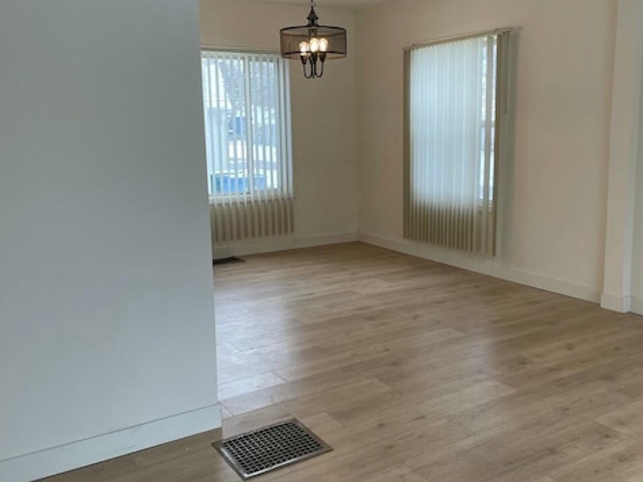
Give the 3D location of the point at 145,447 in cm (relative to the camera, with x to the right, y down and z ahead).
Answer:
(-78, 92, 275)

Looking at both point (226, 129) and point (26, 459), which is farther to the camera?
point (226, 129)

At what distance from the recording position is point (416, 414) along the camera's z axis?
2.96 metres

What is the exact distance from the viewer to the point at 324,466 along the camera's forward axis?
8.40 ft

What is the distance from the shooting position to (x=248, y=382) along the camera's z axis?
135 inches

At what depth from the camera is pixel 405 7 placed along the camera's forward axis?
614cm

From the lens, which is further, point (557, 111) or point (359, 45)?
point (359, 45)

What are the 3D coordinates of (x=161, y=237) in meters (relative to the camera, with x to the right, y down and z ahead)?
(-0.70, -0.02, 2.67)

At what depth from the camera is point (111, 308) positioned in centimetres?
260

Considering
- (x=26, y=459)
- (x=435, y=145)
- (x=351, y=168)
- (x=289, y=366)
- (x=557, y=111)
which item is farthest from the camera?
(x=351, y=168)

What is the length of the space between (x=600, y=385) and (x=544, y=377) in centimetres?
29

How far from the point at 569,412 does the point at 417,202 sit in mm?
3587

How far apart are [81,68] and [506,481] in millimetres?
2375

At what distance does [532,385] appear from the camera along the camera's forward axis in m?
3.25

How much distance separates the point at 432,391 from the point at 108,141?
204cm

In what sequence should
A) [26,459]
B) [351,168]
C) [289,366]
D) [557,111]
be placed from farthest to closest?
[351,168] → [557,111] → [289,366] → [26,459]

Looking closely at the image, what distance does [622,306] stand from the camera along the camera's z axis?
440cm

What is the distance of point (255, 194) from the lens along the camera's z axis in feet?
21.7

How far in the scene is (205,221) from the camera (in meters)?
2.75

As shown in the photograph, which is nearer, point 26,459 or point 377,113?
point 26,459

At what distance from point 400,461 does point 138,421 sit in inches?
45.8

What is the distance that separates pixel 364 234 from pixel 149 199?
4871 mm

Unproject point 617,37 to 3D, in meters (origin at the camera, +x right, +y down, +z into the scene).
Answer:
(2.15, -1.48, 4.18)
